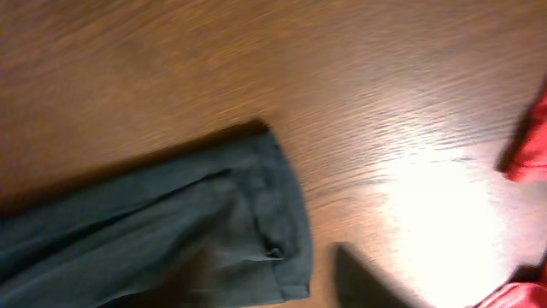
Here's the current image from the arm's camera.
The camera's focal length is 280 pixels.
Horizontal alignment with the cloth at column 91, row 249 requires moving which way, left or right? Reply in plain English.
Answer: It's left for the cloth at column 91, row 249.
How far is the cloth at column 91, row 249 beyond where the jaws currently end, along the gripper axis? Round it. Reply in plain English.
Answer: I'd say 4 inches.
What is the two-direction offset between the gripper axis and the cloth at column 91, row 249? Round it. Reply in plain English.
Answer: Move the gripper 6 inches to the left and 4 inches down.
